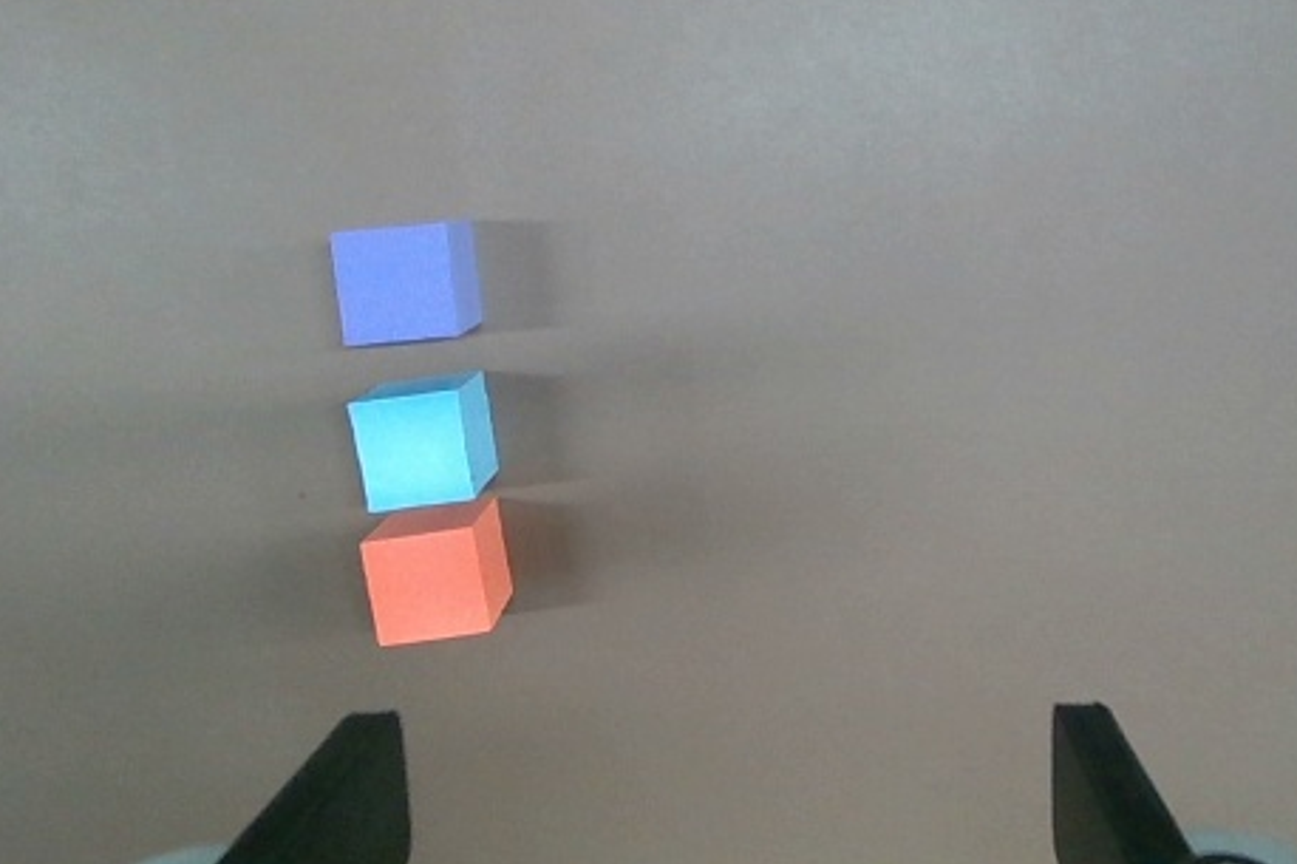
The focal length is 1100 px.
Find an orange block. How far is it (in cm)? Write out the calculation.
Position in the image: (434, 562)
Opposite edges: (369, 584), (506, 560)
Apparent size = sqrt((506 - 369)^2 + (584 - 560)^2) = 139 px
Actual size ≈ 7.4 cm
Depth = focal length * actual size / apparent size = 1100 * 7.4 / 139 = 58.6 cm
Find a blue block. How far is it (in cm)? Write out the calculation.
Position in the image: (429, 451)
Opposite edges: (357, 452), (495, 432)
Apparent size = sqrt((495 - 357)^2 + (452 - 432)^2) = 139 px
Actual size ≈ 7.4 cm
Depth = focal length * actual size / apparent size = 1100 * 7.4 / 139 = 58.6 cm
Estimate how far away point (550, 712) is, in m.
0.67
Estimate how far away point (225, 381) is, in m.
0.64
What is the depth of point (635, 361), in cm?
64.7
